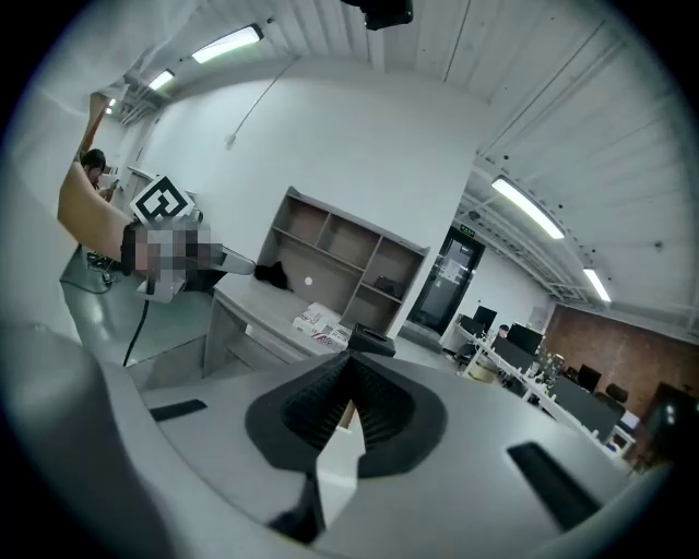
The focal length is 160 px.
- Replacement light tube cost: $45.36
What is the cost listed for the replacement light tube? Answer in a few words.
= It is $45.36.
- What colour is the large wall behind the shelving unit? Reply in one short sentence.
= The wall is white.
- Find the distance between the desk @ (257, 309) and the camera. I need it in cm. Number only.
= 64.9
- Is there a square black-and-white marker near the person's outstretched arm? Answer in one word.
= Yes
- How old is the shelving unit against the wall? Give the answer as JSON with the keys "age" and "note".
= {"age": null, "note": "The photo doesn't show how old the shelving unit is, so I can't tell."}
